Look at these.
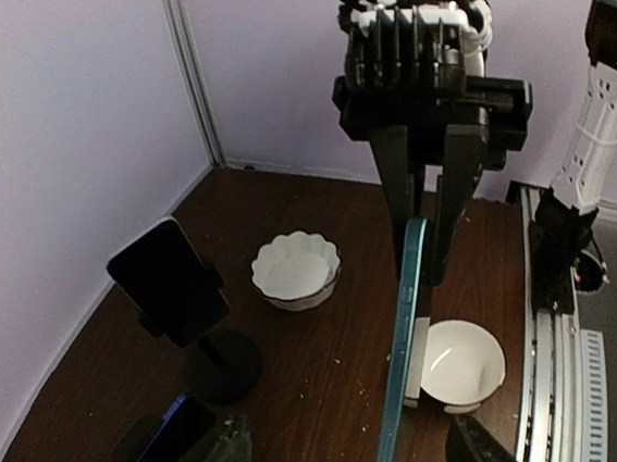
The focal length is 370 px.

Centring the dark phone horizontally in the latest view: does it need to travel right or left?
right
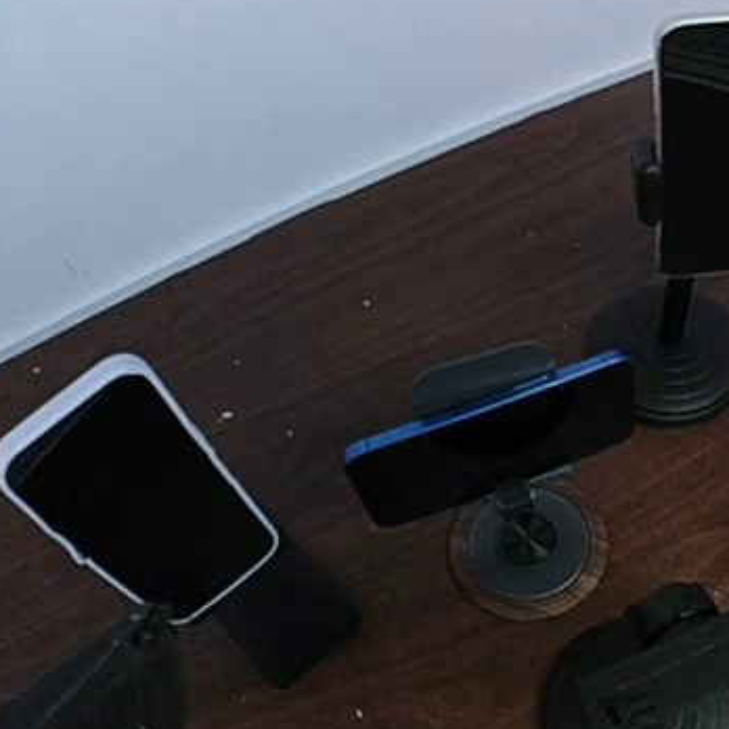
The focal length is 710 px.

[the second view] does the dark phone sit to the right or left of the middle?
left
